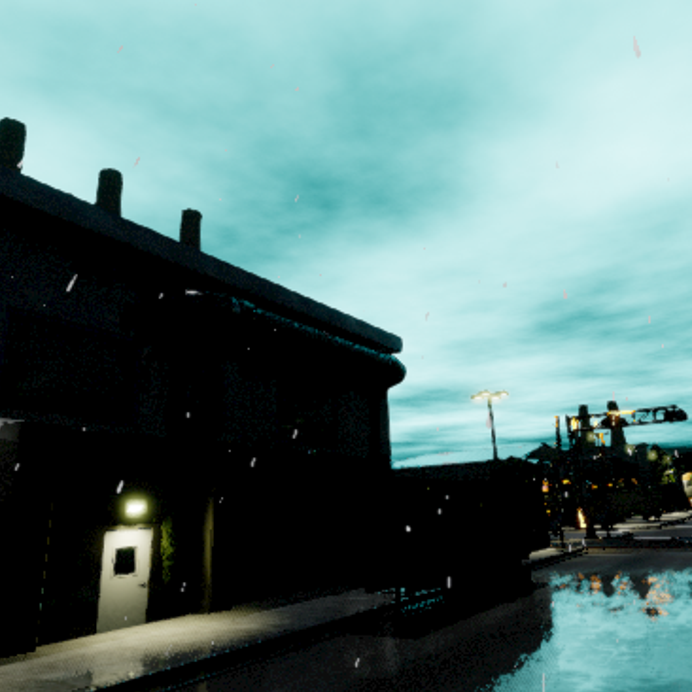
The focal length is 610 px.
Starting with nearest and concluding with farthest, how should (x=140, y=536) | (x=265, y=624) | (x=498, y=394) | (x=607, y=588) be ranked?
(x=265, y=624) < (x=140, y=536) < (x=607, y=588) < (x=498, y=394)

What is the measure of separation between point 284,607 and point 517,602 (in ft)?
23.3

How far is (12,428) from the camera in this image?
14.7 m

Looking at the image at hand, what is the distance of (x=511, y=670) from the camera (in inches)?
438

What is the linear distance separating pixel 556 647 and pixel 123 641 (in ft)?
31.6

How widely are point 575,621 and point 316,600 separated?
8.04 meters

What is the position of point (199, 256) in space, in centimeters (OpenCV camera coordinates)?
(-453, -283, 1913)

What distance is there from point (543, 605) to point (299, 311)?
12.8 meters

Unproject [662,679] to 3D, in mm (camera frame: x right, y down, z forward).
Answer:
(5239, 5476, 9989)

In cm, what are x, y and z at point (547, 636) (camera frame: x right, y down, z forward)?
(459, 653, 1378)

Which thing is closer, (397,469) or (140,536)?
(140,536)

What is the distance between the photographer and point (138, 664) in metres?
12.1

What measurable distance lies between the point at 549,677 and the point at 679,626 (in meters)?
5.53

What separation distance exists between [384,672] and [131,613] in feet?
26.8

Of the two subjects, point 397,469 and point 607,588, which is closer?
point 607,588

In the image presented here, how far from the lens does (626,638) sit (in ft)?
43.1

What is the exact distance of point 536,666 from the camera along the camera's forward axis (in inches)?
444

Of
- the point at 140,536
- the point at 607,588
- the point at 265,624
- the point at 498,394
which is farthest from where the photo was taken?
the point at 498,394

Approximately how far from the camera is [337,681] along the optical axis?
11.1m

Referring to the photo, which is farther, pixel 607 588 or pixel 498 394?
pixel 498 394

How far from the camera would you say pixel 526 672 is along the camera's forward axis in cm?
1094

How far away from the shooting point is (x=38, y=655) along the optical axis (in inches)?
533

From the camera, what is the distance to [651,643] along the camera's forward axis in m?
12.5
